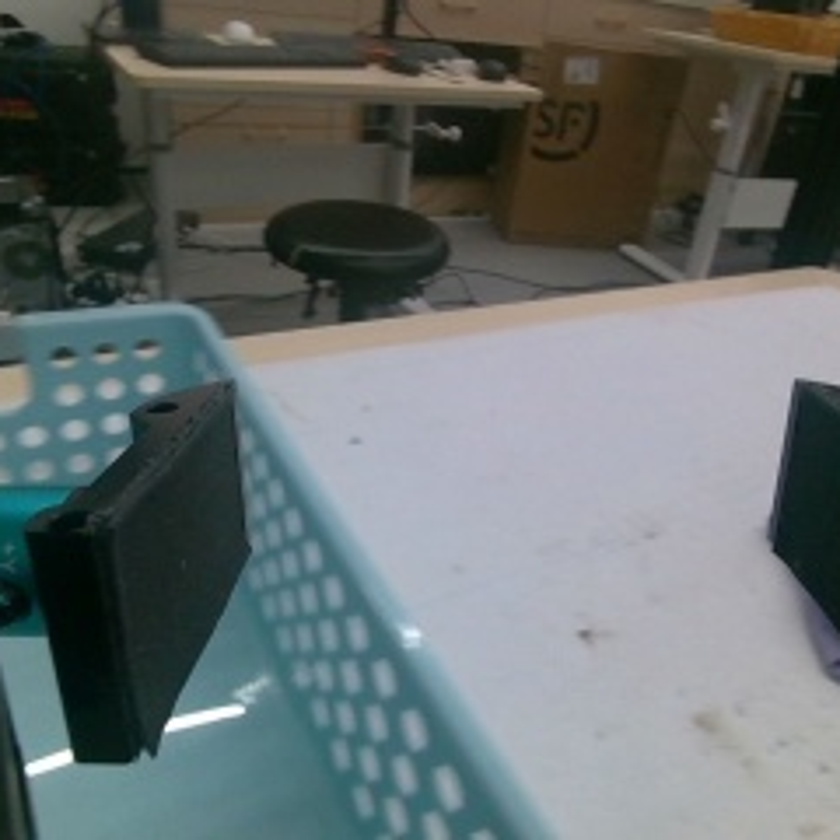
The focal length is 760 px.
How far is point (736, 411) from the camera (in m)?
0.458
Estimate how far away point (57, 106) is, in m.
2.353
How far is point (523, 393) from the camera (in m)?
0.447
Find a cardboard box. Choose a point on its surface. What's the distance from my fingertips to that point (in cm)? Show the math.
Where the fingertips would meet: pixel (509, 469), depth ≈ 11.4 cm
Cardboard box: pixel (586, 141), depth ≈ 256.9 cm
Ahead = object depth - fingertip depth = 256.9 - 11.4 = 245.5 cm
Right of the fingertips ≈ 46.8 cm
Down from the fingertips ≈ -94.7 cm
Straight-line distance = √(ahead² + right² + down²) = √(245.5² + 46.8² + (-94.7)²) = 267.3 cm
